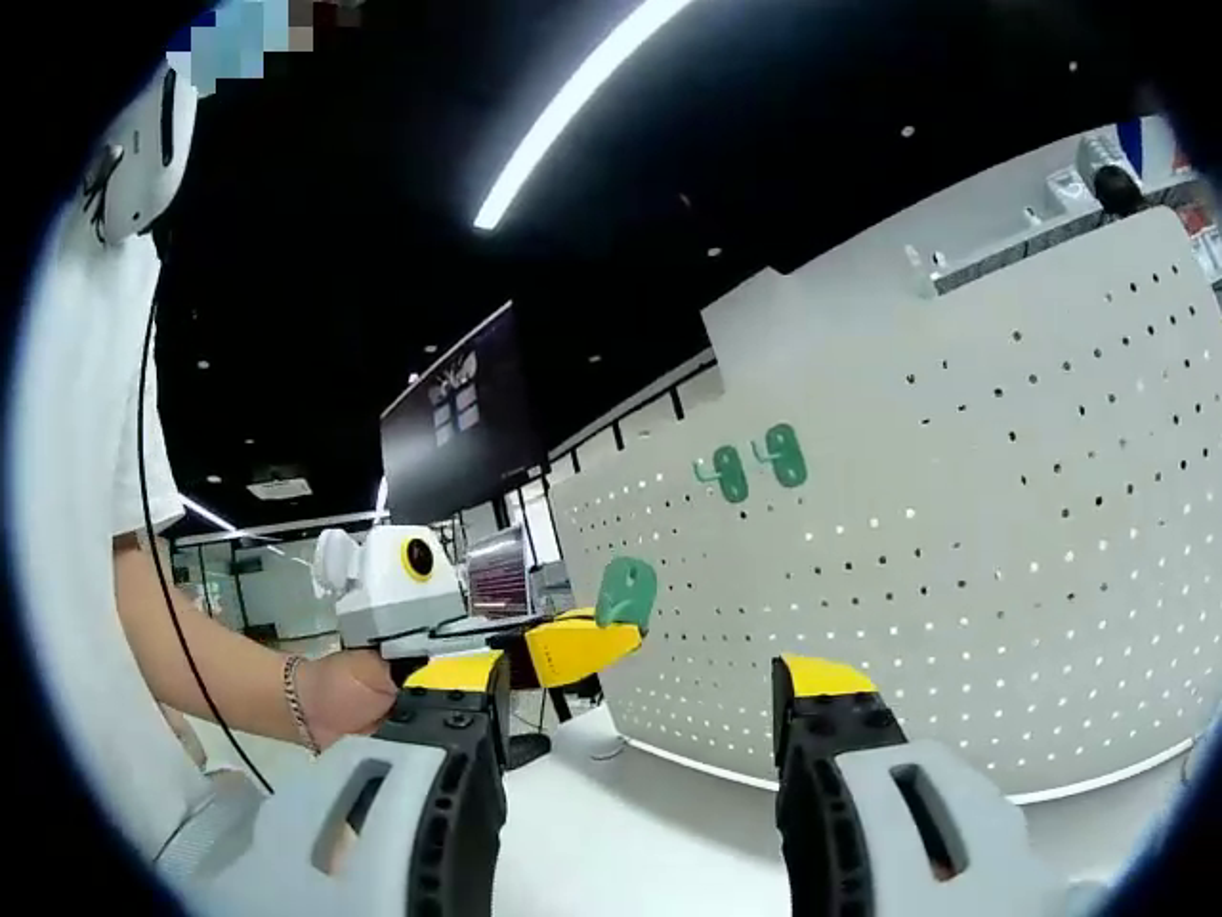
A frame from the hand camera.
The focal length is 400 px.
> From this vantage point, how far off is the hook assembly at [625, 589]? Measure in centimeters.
Roughly 17.4 cm.
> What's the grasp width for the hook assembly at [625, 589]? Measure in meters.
Roughly 0.025 m.
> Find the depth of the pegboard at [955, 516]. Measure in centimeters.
Roughly 18.4 cm.
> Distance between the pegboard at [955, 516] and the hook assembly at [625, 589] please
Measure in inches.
Roughly 7.7 in.
